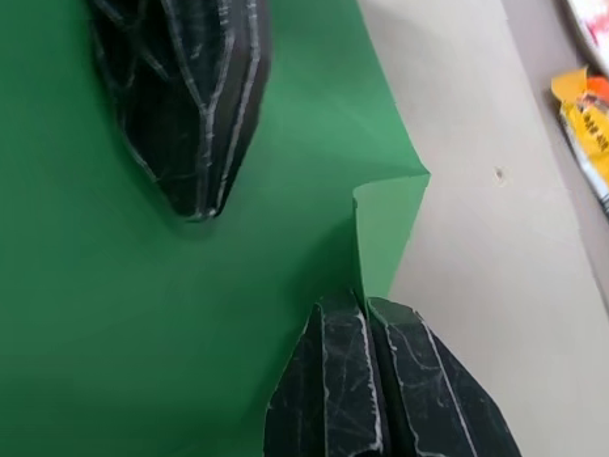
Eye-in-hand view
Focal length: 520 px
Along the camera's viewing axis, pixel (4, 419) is 69 millimeters out.
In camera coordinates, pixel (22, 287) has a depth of 75 millimeters.
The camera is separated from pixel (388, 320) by 83 millimeters.
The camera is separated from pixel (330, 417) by 61 millimeters.
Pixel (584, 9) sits 314 millimeters from the camera.
